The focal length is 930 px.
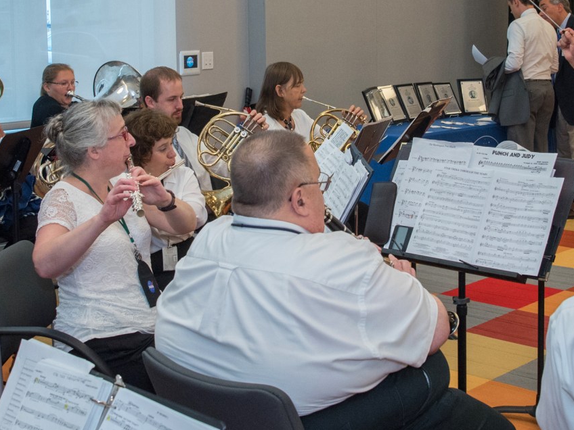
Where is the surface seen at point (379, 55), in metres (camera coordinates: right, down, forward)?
(0.76, -1.33, 7.66)

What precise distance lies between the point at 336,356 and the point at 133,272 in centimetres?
110

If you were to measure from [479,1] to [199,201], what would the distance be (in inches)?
236

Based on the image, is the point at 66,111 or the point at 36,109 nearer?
the point at 66,111

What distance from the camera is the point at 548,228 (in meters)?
2.88

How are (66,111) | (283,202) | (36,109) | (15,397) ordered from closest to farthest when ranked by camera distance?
(15,397) < (283,202) < (66,111) < (36,109)

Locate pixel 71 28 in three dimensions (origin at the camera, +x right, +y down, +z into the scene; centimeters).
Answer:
(-142, -123, 595)

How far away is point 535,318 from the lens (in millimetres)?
5144

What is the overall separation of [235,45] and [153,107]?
7.49ft

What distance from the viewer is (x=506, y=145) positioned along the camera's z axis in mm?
3184

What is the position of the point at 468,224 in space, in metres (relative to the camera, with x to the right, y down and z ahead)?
(0.57, 0.02, 3.02)

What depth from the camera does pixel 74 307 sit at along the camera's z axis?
9.32ft

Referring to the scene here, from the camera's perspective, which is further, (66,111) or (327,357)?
(66,111)

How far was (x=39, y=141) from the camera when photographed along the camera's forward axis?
426cm

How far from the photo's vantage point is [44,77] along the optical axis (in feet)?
16.7

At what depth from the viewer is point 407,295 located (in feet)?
6.84

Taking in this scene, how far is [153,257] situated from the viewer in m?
3.92

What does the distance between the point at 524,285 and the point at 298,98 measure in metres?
1.89

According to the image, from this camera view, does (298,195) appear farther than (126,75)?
No

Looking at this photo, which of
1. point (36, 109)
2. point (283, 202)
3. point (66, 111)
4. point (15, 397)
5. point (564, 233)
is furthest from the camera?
point (564, 233)

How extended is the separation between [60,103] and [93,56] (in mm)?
1089

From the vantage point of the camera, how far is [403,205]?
317cm

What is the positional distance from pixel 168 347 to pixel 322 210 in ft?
1.58
